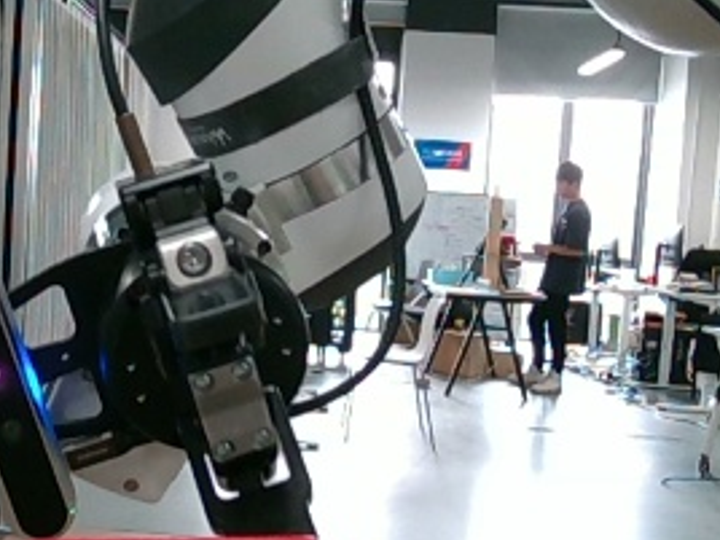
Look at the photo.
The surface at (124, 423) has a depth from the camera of 0.370 meters.
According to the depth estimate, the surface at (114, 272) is 0.376 meters from the camera.
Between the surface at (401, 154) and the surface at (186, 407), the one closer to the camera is the surface at (186, 407).
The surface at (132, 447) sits 0.376 meters from the camera.
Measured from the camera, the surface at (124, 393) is 0.365 meters away.
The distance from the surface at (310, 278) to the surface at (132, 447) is 0.114 meters.
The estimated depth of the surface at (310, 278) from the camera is 0.449 meters.
